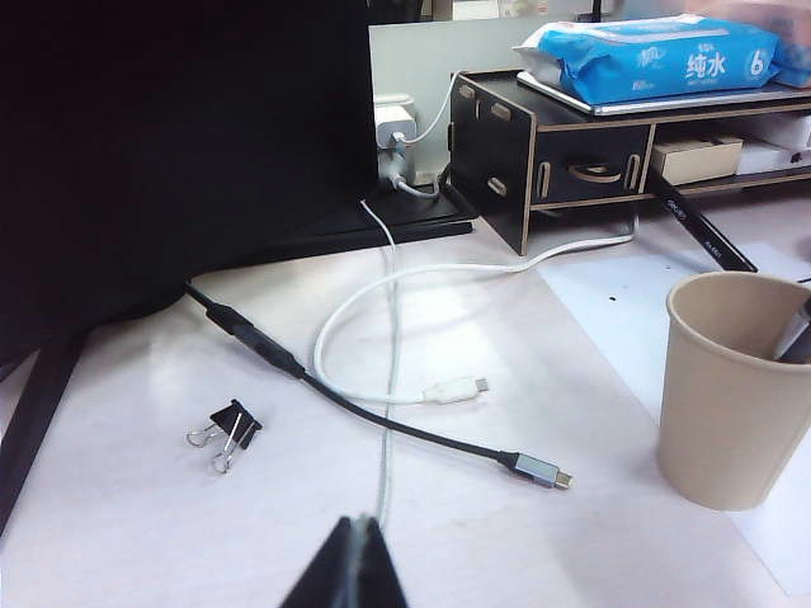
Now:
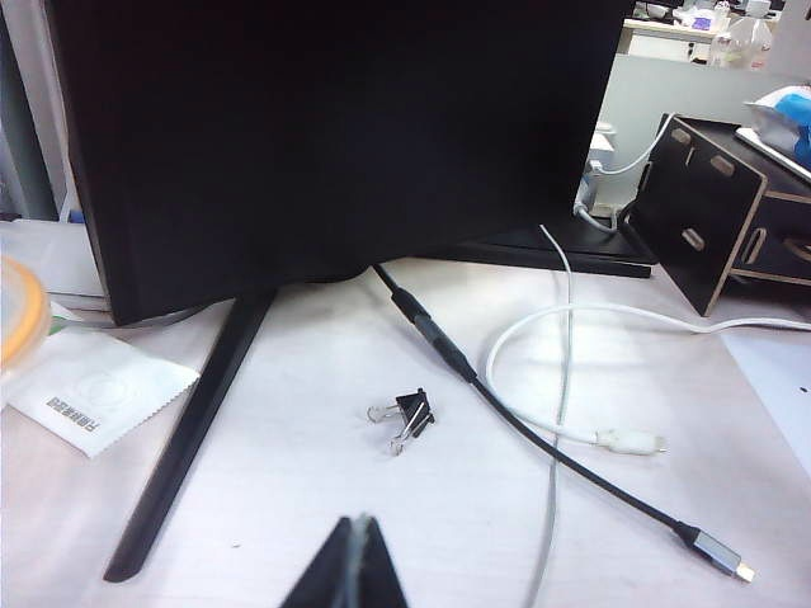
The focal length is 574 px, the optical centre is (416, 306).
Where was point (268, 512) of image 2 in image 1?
[86, 571]
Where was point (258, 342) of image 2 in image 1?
[66, 399]
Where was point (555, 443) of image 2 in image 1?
[386, 413]
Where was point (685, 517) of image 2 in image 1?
[508, 445]
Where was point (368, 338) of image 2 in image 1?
[191, 362]
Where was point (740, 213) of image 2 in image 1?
[524, 153]
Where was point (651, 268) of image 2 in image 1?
[472, 222]
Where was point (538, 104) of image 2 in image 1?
[303, 90]
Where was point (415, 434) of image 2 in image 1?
[243, 446]
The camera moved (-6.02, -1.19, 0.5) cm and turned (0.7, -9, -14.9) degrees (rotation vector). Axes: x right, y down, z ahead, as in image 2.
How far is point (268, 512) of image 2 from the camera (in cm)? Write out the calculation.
In image 1: (86, 571)
Lens distortion: small
With the camera's turn undone = (86, 571) rotated by (-0.7, 9, 14.9) degrees = (143, 482)
Parallax in x = 143 − 268 = -125 px
Pixels from centre = 143 − 416 = -273 px
Depth = (focal length × move right − pixels from centre × move ahead) / parallax = (574 × (-6.02) − (-273) × 0.5) / (-125) = (-3455.48 − (-136.5)) / (-125) = -3318.98 / (-125) = 26.6 cm
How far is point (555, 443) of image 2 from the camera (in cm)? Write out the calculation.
In image 1: (386, 413)
Lens distortion: small
With the camera's turn undone = (386, 413) rotated by (-0.7, 9, 14.9) degrees = (448, 421)
Parallax in x = 448 − 555 = -107 px
Pixels from centre = 448 − 416 = 32 px
Depth = (focal length × move right − pixels from centre × move ahead) / parallax = (574 × (-6.02) − 32 × 0.5) / (-107) = (-3455.48 − 16) / (-107) = -3471.48 / (-107) = 32.4 cm
